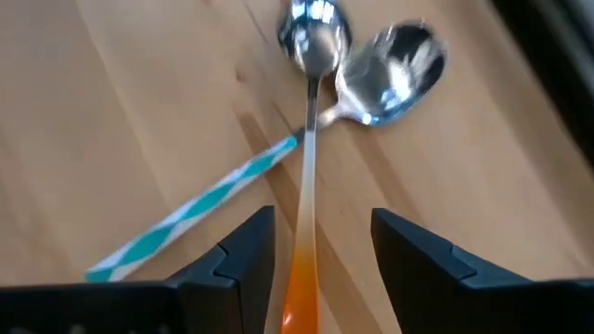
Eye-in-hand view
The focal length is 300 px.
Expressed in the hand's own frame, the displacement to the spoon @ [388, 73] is 0.027 m to the right, 0.048 m up and 0.042 m forward.
